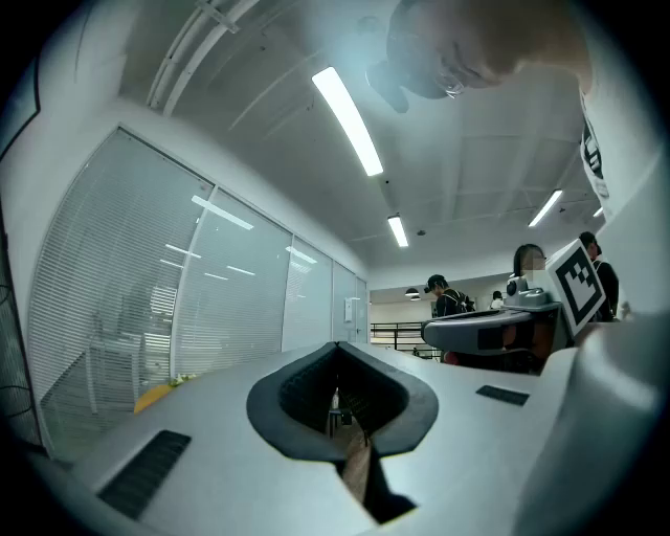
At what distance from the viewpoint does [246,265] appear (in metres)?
1.512

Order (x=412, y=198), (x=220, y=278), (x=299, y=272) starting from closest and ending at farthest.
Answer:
(x=220, y=278)
(x=299, y=272)
(x=412, y=198)

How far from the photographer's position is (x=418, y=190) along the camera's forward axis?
303.6 cm

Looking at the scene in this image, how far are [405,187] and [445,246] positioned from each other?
99.32 inches

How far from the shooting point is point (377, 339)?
5.636 m

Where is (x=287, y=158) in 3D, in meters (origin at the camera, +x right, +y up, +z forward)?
(-0.773, 1.764, 2.203)

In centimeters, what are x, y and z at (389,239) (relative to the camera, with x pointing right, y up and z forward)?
(167.1, 87.4, 466.0)

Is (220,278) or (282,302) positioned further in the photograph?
(282,302)

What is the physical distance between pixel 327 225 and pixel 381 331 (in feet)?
14.917

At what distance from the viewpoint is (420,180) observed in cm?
279.7

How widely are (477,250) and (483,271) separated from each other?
2.147ft

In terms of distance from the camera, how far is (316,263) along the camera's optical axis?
2628 millimetres

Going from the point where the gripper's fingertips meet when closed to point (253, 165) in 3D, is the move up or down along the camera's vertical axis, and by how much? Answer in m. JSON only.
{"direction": "up", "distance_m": 1.323}

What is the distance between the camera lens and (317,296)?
99.24 inches

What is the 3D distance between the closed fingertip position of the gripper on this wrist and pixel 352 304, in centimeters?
368.1

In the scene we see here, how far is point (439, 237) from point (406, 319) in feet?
11.129

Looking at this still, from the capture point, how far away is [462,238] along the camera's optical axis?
409.4cm

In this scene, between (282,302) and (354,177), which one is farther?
(354,177)

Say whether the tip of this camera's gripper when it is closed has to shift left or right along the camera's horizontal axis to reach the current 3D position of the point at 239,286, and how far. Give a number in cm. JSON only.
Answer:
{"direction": "left", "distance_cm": 94.9}

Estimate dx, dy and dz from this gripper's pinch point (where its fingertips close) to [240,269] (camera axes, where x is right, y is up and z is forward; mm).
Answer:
(-956, 34, 1333)

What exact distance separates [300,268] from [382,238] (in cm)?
319.5

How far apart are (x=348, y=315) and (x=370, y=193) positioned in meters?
2.708

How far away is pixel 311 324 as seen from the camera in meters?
2.283

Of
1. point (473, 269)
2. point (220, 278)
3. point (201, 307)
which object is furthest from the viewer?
point (473, 269)

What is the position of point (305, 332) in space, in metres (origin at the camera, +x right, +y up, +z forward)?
(-0.427, -0.918, 2.127)

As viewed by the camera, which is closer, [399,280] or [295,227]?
[295,227]

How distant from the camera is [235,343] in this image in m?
1.262
